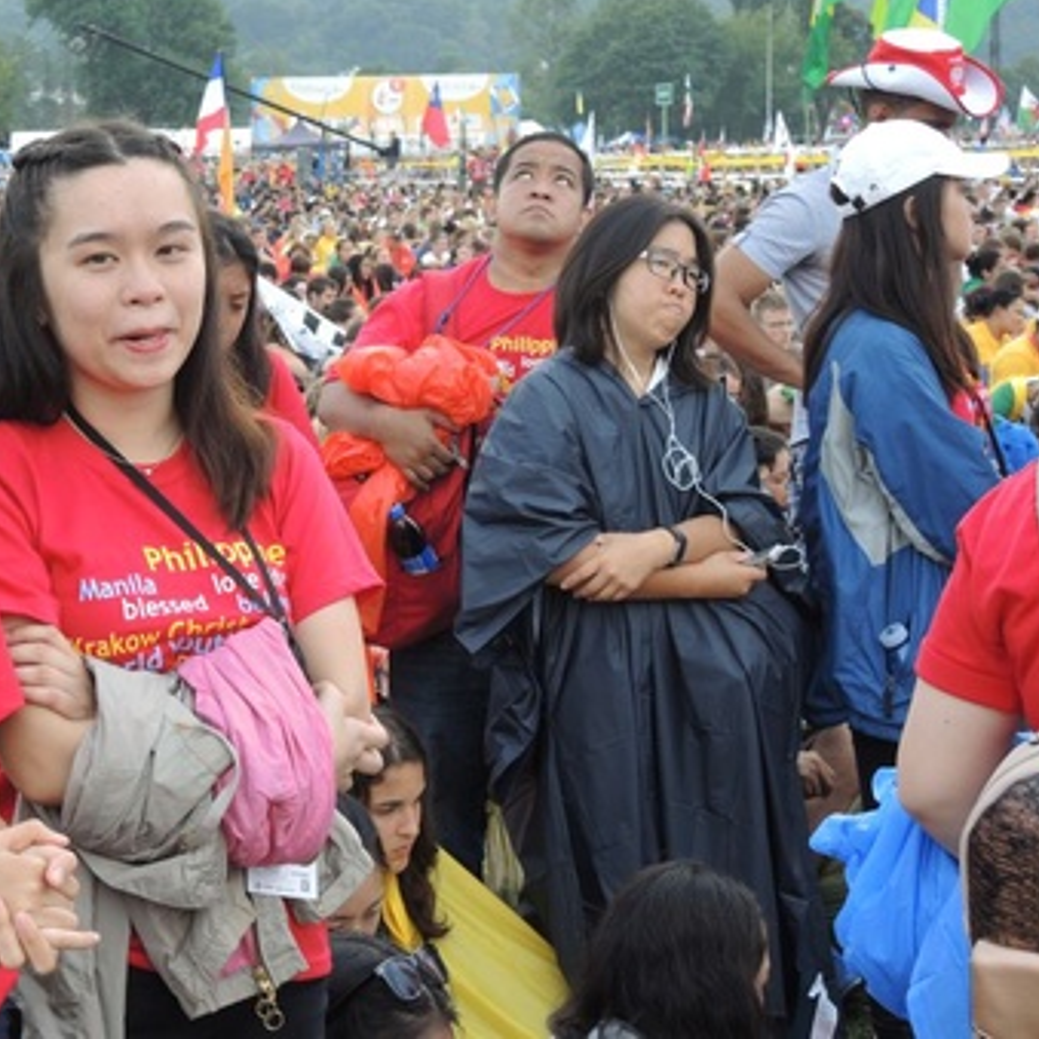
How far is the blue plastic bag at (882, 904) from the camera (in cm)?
302.1
